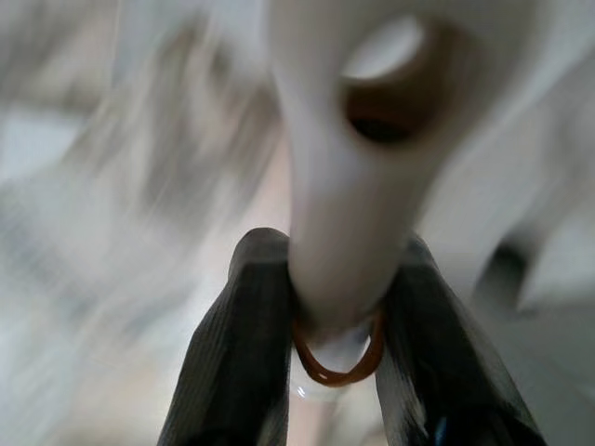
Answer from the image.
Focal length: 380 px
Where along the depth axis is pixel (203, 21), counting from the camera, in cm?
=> 63.1 cm
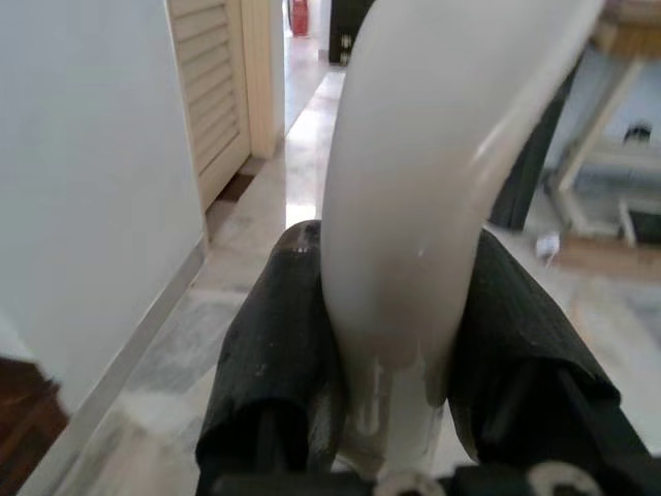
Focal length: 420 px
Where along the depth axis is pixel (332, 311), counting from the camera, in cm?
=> 6.4 cm
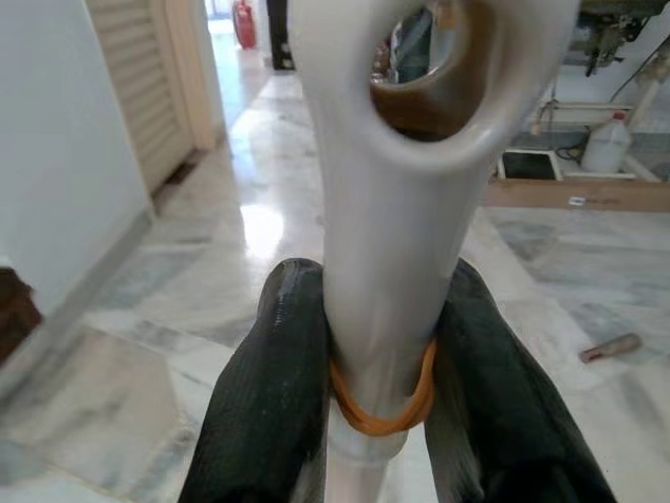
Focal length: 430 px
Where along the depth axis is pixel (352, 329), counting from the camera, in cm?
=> 7.1 cm
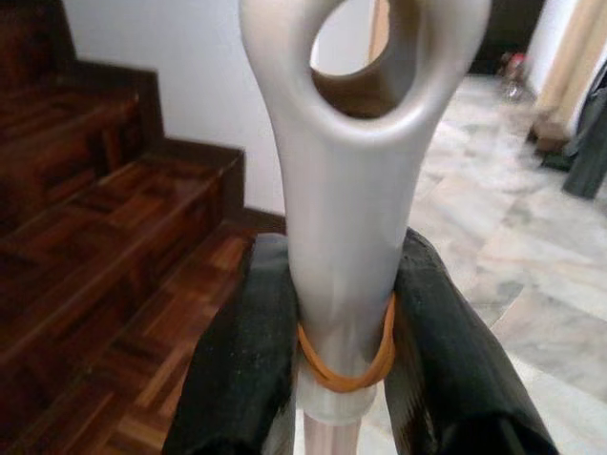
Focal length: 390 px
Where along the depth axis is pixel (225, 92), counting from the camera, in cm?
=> 90.4 cm
